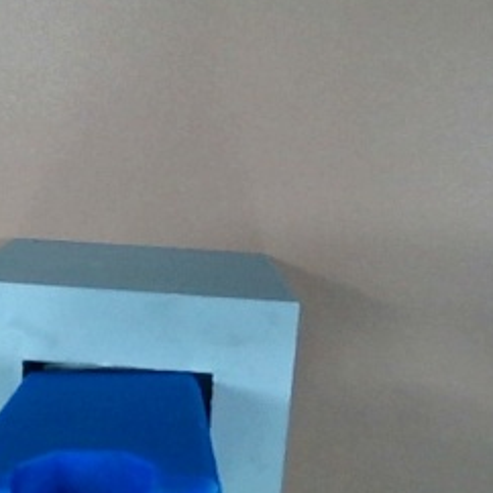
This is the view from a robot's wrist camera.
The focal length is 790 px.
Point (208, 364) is 78 millimetres above the table.
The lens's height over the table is 274 millimetres.
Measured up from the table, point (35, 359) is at 78 millimetres.
